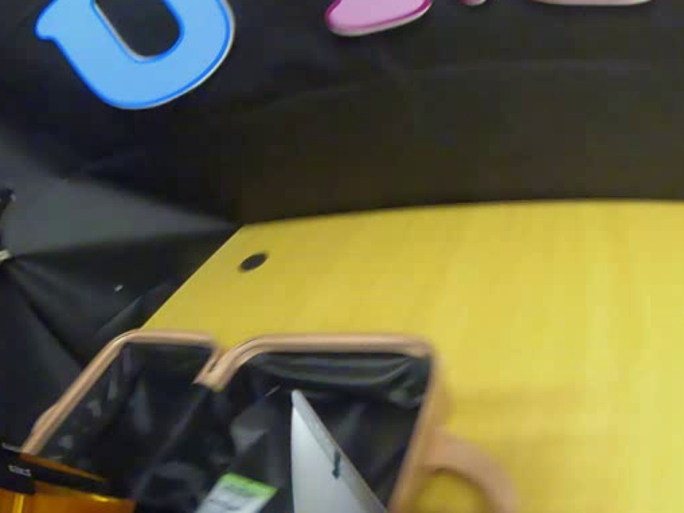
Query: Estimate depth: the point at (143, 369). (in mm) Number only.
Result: 493
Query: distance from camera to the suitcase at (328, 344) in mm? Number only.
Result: 364
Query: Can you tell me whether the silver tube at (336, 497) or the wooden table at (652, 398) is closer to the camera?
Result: silver tube
